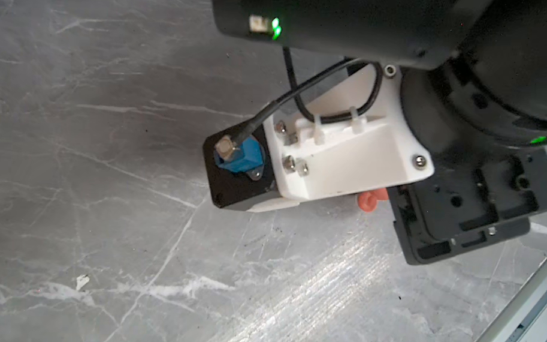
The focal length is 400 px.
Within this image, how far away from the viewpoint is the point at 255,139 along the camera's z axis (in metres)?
0.18

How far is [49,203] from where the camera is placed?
22.3 cm

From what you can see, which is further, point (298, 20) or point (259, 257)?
point (259, 257)

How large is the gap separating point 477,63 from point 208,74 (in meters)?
0.18

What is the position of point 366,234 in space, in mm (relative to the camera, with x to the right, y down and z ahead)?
(69, 43, 295)

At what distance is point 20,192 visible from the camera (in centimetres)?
21.9

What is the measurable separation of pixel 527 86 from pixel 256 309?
0.654ft

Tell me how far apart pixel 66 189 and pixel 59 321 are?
0.213 ft

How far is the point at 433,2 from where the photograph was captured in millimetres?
85

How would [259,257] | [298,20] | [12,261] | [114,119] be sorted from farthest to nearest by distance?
[259,257], [114,119], [12,261], [298,20]

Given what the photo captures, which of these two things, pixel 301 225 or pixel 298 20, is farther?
pixel 301 225

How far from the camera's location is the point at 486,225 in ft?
0.55

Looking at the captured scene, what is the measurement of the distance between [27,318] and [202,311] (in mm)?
90

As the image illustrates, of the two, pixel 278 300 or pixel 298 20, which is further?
pixel 278 300

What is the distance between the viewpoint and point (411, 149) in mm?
165

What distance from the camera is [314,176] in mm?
174

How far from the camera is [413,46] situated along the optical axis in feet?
0.31

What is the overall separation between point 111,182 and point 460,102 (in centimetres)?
18.8

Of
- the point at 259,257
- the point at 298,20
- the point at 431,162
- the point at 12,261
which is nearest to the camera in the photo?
the point at 298,20

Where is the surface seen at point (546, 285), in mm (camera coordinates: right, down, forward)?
(248, 96, 361)

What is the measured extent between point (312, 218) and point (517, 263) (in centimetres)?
20.5

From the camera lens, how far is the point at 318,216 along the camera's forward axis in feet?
0.93

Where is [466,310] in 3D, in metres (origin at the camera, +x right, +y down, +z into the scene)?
(0.155, 0.104, 0.323)
